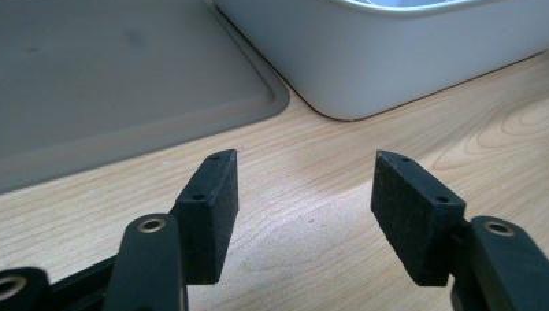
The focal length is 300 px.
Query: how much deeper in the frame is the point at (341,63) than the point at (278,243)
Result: About 0.026 m.
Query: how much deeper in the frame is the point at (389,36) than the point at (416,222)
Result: About 0.077 m.
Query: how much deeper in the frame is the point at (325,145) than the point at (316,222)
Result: About 0.036 m.
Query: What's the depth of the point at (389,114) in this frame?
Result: About 0.213 m.
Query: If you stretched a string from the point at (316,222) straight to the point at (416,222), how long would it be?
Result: About 0.078 m.
